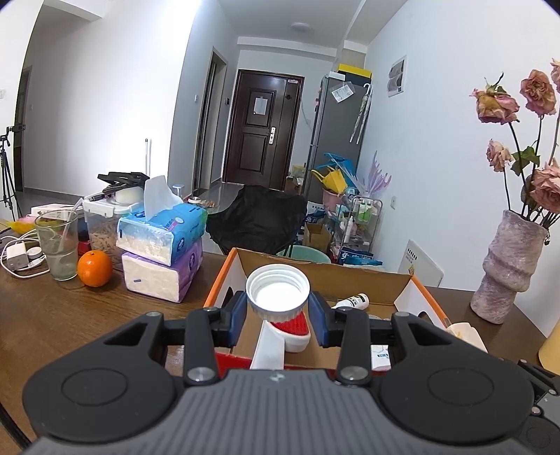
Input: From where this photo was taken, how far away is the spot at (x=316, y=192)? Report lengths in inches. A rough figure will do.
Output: Approximately 115 inches
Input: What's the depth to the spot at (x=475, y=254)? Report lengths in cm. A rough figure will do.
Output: Approximately 83 centimetres
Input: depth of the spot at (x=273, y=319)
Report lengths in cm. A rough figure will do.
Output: Approximately 14 centimetres
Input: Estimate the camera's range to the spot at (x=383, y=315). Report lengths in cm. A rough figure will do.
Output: Approximately 42 centimetres
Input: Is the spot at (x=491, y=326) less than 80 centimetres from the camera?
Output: Yes
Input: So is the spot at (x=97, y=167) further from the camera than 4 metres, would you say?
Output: No
